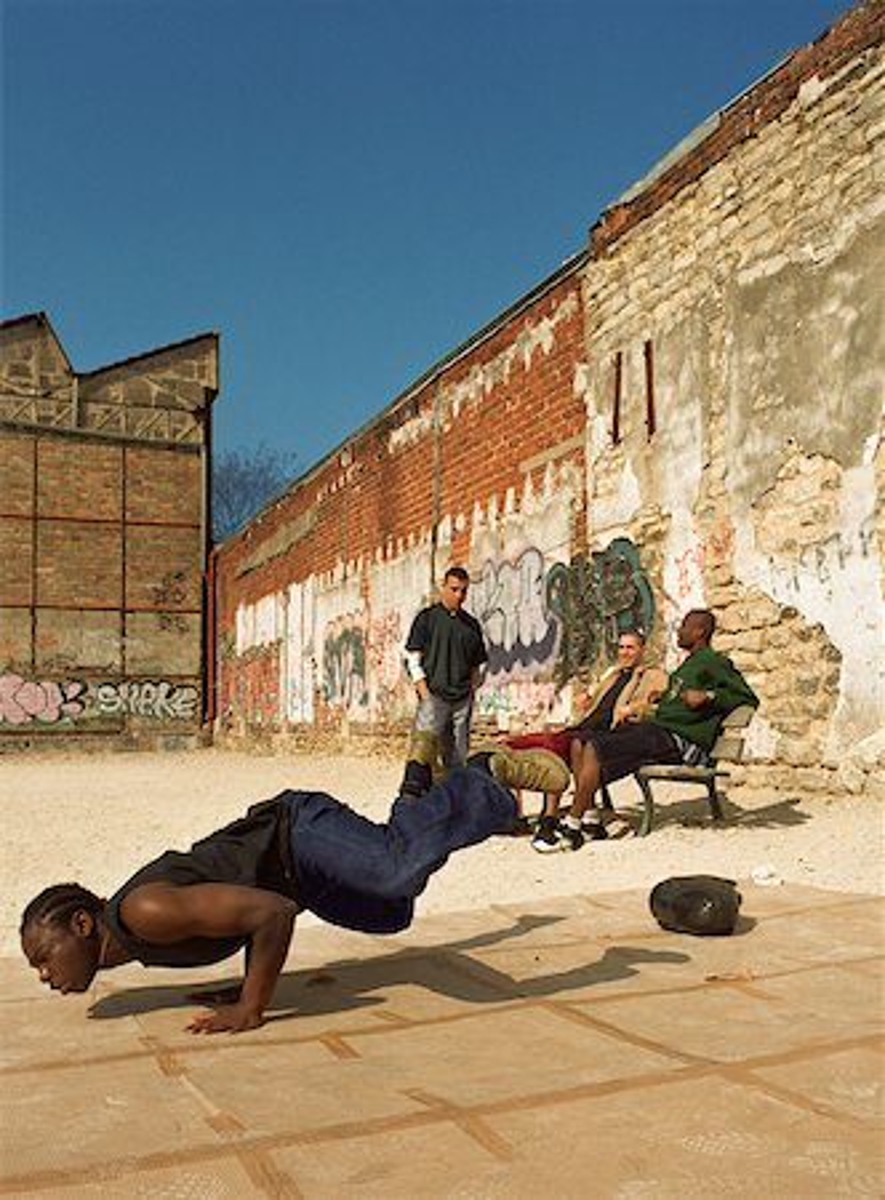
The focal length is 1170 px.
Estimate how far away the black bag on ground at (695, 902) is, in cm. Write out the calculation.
Edges: (648, 902), (742, 902)
Real size ≈ 31.7 cm
Size in pixels = 742 − 648 = 94 px
Distance from the camera = focal length × real size ÷ size in pixels = 1170 × 31.7 ÷ 94 = 394.6 cm
